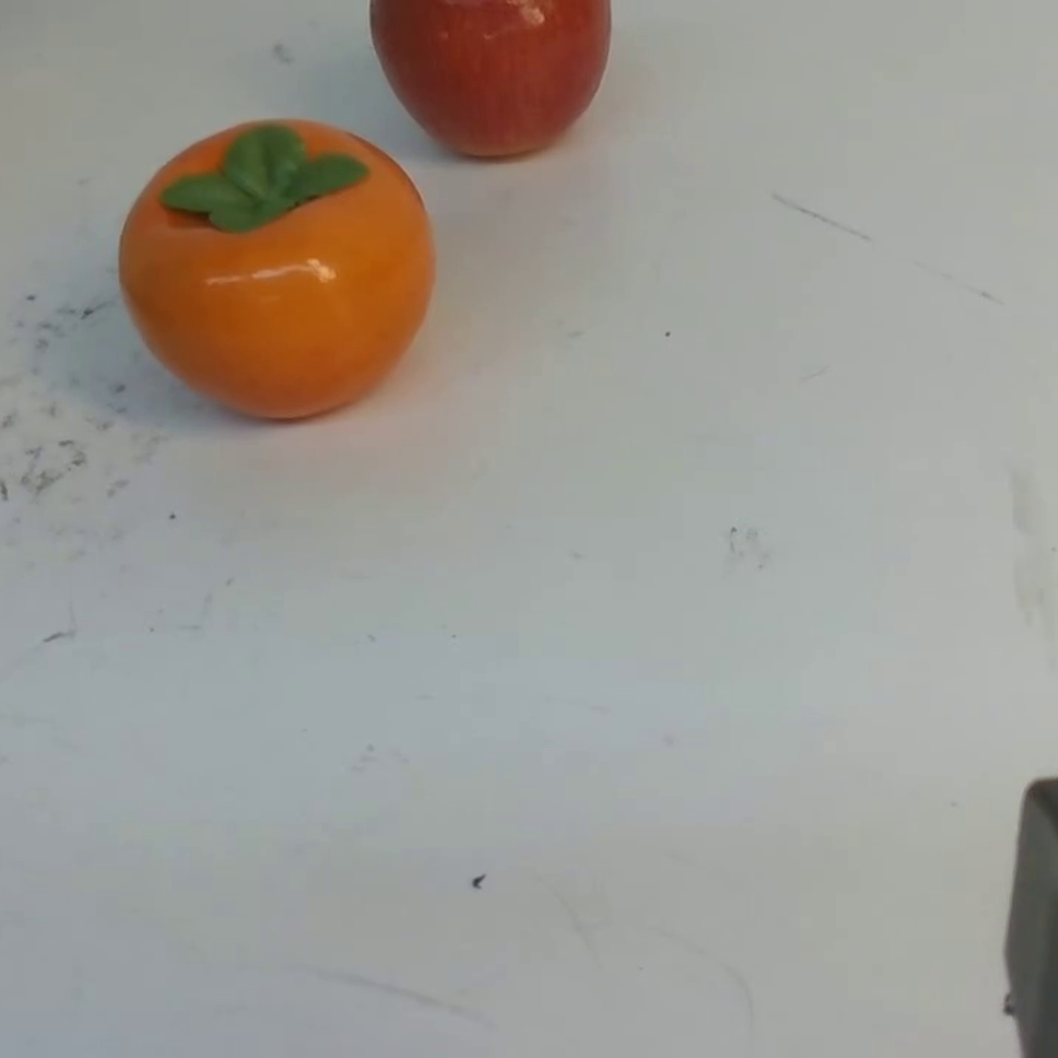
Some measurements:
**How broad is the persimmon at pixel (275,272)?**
8.0cm

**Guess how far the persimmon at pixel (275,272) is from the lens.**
33.3cm

